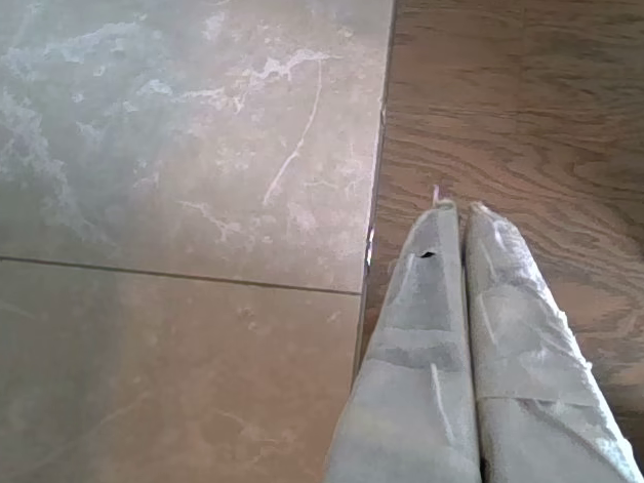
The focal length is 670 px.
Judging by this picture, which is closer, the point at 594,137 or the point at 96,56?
the point at 594,137

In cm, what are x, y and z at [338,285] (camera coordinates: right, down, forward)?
(2.0, 4.3, 62.2)

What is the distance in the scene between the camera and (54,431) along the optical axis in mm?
629

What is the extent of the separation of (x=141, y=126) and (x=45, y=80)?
0.108 meters

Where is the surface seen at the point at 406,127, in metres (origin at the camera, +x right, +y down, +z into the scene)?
(0.086, -0.110, 0.642)

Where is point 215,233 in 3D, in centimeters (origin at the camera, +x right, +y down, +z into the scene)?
(-9.6, -0.6, 64.3)

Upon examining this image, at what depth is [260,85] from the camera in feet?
2.181

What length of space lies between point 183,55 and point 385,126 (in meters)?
0.213

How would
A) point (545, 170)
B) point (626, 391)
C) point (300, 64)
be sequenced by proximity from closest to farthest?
point (626, 391), point (545, 170), point (300, 64)

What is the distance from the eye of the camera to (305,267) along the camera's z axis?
2.063 ft

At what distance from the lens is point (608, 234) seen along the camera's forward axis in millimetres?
601

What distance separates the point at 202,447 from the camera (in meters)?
0.608

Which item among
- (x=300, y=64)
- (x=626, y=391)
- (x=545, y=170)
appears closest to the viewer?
(x=626, y=391)

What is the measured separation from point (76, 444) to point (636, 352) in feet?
1.718

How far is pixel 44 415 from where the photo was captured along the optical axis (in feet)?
2.076

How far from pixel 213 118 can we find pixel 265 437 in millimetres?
308

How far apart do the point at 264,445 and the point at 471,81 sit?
39.8 cm

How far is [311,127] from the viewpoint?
2.140 ft

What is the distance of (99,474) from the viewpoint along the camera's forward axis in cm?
61.6

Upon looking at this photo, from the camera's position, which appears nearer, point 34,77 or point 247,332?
point 247,332

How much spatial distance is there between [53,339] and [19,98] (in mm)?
240

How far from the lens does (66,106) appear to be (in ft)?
2.236
